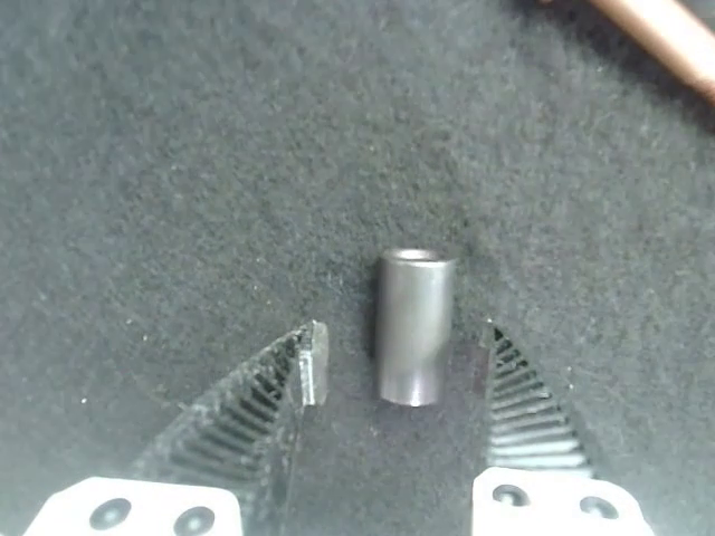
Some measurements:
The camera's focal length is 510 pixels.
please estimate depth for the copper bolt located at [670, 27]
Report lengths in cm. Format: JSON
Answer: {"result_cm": 11.9}
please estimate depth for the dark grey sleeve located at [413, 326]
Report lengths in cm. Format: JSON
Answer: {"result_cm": 12.8}
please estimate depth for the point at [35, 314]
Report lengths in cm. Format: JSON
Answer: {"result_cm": 15.3}
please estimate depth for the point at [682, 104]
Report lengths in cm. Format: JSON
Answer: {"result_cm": 13.0}
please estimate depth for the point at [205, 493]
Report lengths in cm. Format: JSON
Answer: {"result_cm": 7.6}
